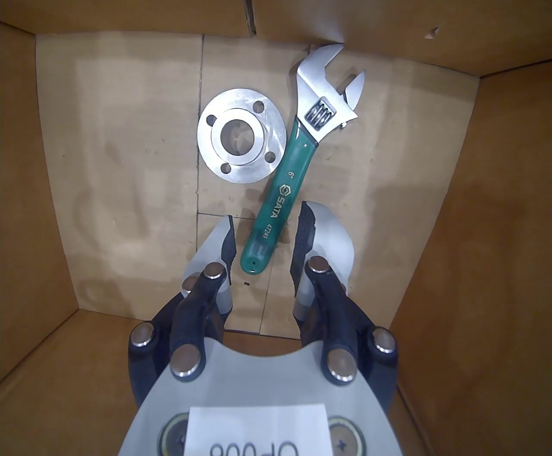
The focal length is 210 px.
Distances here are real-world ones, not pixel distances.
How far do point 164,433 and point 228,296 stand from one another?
0.153 feet

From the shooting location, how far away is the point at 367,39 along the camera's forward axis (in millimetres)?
98

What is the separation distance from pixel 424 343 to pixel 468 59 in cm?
17.4

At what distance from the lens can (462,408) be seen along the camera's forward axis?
95 millimetres

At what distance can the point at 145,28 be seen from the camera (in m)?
0.107

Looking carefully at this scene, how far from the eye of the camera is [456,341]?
0.354 ft

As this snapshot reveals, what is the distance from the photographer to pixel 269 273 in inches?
6.38

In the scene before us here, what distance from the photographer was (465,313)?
10.6cm

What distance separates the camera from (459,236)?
0.120 metres

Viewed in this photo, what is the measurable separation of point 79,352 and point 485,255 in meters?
0.296

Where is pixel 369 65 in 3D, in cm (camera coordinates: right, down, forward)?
(5.8, -8.8, 11.4)

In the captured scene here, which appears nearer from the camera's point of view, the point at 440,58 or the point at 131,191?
the point at 440,58

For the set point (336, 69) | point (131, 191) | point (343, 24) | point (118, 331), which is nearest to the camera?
point (343, 24)

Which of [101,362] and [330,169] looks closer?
[330,169]

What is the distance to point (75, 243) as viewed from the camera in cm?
15.9

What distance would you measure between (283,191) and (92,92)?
0.136 m

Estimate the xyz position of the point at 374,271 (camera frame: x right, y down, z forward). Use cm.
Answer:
(8.1, 4.2, 15.8)
